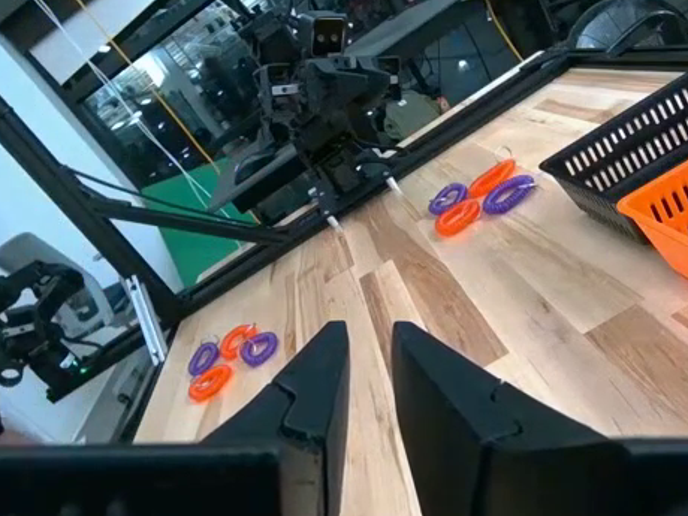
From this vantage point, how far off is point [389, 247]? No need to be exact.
Point [389, 247] sits about 58 centimetres away.
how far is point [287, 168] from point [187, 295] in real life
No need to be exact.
roughly 44 centimetres
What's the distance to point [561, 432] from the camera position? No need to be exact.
6 centimetres, roughly.
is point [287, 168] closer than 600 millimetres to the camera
No
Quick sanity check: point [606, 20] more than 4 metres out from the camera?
No
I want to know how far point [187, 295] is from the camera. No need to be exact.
It's 82 centimetres away.
